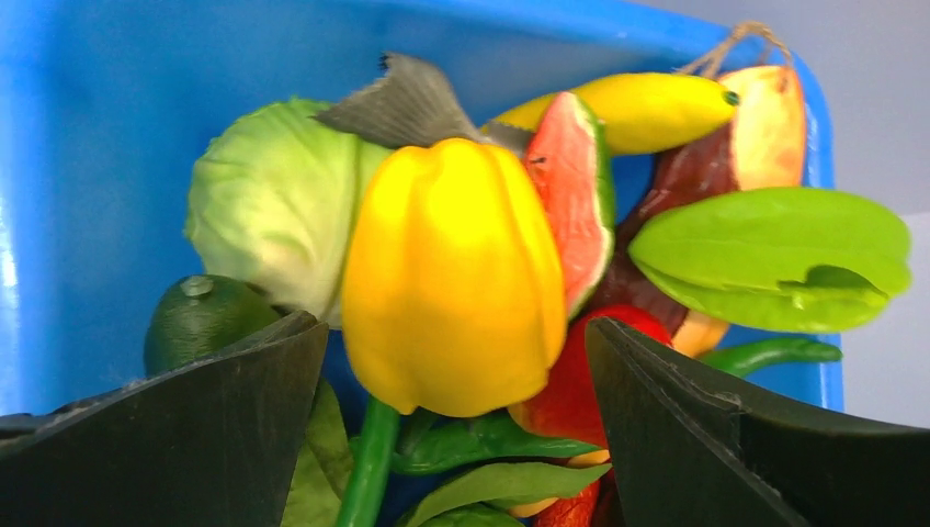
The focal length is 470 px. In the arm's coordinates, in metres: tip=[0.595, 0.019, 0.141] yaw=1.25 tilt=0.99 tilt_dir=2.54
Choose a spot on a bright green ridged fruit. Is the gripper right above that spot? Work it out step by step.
Bright green ridged fruit: pixel (768, 246)
Going straight down, the gripper lands at: (453, 319)
Gap right in the picture ≈ 0.109 m
Gap up in the picture ≈ 0.026 m
Picture right, in the arm's axes = (cos(yaw), sin(yaw)) = (cos(1.25), sin(1.25)) = (0.315, 0.949)
Picture up, in the arm's axes = (-sin(yaw), cos(yaw)) = (-0.949, 0.315)
Move = gap right · picture right + gap up · picture up = 0.109 · (0.315, 0.949) + 0.026 · (-0.949, 0.315) = (0.010, 0.112) m
Goal = tip + move = (0.595, 0.019) + (0.010, 0.112) = (0.605, 0.131) m
Length of the move = √(0.010² + 0.112²) = 0.112 m
Lined up (within 0.02 m)? 0.112 ≥ 0.02, so no
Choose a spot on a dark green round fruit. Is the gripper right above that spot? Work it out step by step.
Dark green round fruit: pixel (197, 318)
Going straight down, the gripper lands at: (453, 319)
Gap right in the picture ≈ -0.073 m
Gap up in the picture ≈ -0.001 m
Picture right, in the arm's axes = (cos(yaw), sin(yaw)) = (cos(1.25), sin(1.25)) = (0.315, 0.949)
Picture up, in the arm's axes = (-sin(yaw), cos(yaw)) = (-0.949, 0.315)
Move = gap right · picture right + gap up · picture up = -0.073 · (0.315, 0.949) + (-0.001) · (-0.949, 0.315) = (-0.022, -0.070) m
Goal = tip + move = (0.595, 0.019) + (-0.022, -0.070) = (0.573, -0.051) m
Length of the move = √((-0.022)² + (-0.070)²) = 0.073 m
Lined up (within 0.02 m)? 0.073 ≥ 0.02, so no
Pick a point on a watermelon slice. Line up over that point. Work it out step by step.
Watermelon slice: pixel (570, 187)
Going straight down, the gripper lands at: (453, 319)
Gap right in the picture ≈ 0.055 m
Gap up in the picture ≈ 0.050 m
Picture right, in the arm's axes = (cos(yaw), sin(yaw)) = (cos(1.25), sin(1.25)) = (0.315, 0.949)
Picture up, in the arm's axes = (-sin(yaw), cos(yaw)) = (-0.949, 0.315)
Move = gap right · picture right + gap up · picture up = 0.055 · (0.315, 0.949) + 0.050 · (-0.949, 0.315) = (-0.030, 0.068) m
Goal = tip + move = (0.595, 0.019) + (-0.030, 0.068) = (0.565, 0.087) m
Length of the move = √((-0.030)² + 0.068²) = 0.074 m
Already lined up (within 0.02 m)? 0.074 ≥ 0.02, so no
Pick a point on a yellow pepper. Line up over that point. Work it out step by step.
Yellow pepper: pixel (451, 275)
Going straight down, the gripper lands at: (453, 319)
Gap right in the picture ≈ -0.004 m
Gap up in the picture ≈ 0.013 m
Picture right, in the arm's axes = (cos(yaw), sin(yaw)) = (cos(1.25), sin(1.25)) = (0.315, 0.949)
Picture up, in the arm's axes = (-sin(yaw), cos(yaw)) = (-0.949, 0.315)
Move = gap right · picture right + gap up · picture up = -0.004 · (0.315, 0.949) + 0.013 · (-0.949, 0.315) = (-0.014, 0.000) m
Goal = tip + move = (0.595, 0.019) + (-0.014, 0.000) = (0.581, 0.019) m
Length of the move = √((-0.014)² + 0.000²) = 0.014 m
Already lined up (within 0.02 m)? 0.014 < 0.02, so yes
